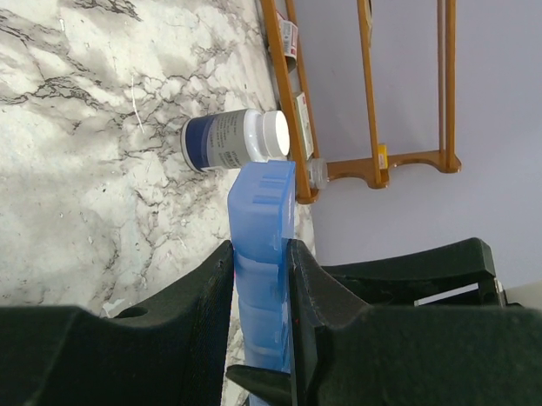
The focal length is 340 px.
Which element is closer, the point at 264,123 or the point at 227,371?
the point at 227,371

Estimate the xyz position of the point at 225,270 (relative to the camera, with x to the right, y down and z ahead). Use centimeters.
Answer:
(-1.5, 2.3, 11.3)

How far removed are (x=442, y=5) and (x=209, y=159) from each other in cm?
50.7

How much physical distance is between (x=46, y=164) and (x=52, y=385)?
0.593ft

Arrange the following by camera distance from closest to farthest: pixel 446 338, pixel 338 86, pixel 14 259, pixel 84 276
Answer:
pixel 446 338, pixel 14 259, pixel 84 276, pixel 338 86

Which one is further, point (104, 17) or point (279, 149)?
point (279, 149)

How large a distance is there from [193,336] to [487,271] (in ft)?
0.497

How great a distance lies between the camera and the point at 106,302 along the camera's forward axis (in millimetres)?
209

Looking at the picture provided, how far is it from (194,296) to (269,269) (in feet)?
0.168

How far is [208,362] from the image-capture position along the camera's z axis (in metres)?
0.083

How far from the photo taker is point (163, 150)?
0.908 feet

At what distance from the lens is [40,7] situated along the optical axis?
0.601 ft

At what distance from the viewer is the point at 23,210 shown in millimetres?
166

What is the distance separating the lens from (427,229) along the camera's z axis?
760mm

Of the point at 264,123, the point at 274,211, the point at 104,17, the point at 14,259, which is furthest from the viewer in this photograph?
the point at 264,123

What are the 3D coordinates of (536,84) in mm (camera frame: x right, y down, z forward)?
(522, -233, 655)

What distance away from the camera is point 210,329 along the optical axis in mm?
86

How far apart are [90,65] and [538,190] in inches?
31.80

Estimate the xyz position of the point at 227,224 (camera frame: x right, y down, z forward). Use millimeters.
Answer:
(-47, 24, 375)

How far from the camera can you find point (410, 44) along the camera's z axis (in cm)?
72.4

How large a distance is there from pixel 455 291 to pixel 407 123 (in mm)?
628

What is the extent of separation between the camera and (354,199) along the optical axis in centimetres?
80.3

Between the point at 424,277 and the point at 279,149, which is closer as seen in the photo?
the point at 424,277
